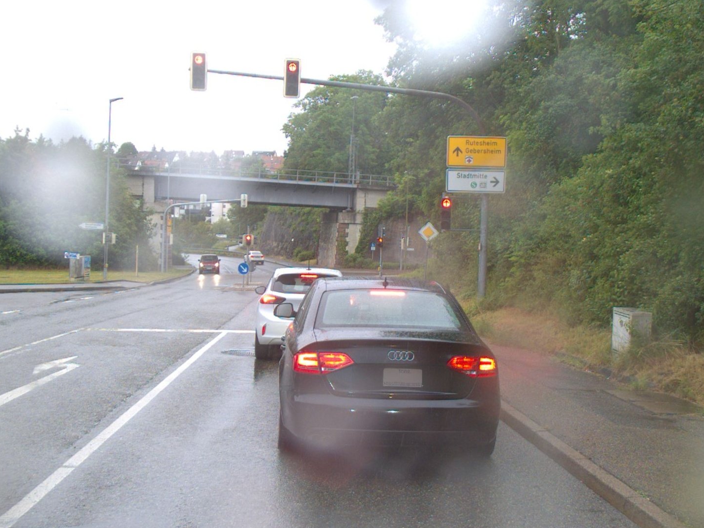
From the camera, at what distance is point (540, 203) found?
21.4 meters

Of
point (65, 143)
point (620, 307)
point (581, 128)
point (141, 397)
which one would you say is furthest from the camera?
point (65, 143)

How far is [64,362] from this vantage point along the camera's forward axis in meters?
11.9

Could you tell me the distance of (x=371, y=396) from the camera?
571cm

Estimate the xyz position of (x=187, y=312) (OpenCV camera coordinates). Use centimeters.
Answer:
(-507, 143, 2426)

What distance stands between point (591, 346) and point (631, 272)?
4.28ft

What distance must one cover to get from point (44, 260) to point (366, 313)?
192 feet

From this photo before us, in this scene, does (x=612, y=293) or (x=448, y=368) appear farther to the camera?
(x=612, y=293)

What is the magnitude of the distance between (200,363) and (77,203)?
5519 cm

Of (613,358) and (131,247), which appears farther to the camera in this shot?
(131,247)

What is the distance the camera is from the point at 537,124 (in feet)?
69.7

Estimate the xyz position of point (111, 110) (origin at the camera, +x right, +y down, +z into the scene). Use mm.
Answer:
(-13724, -8322, 44865)

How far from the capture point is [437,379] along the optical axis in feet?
18.7

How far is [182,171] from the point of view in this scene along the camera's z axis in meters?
76.0

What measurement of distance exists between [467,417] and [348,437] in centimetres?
85

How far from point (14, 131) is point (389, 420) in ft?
228

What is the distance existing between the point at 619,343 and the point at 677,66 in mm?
4626

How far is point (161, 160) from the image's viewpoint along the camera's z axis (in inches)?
2970

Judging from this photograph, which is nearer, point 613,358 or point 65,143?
point 613,358

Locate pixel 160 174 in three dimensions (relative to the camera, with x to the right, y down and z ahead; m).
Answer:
(-18.39, -8.19, 75.48)

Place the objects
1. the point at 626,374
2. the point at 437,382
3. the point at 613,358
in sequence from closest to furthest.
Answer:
the point at 437,382 → the point at 626,374 → the point at 613,358

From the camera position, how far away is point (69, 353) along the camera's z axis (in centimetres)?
1288

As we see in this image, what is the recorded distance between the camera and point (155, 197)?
7586cm
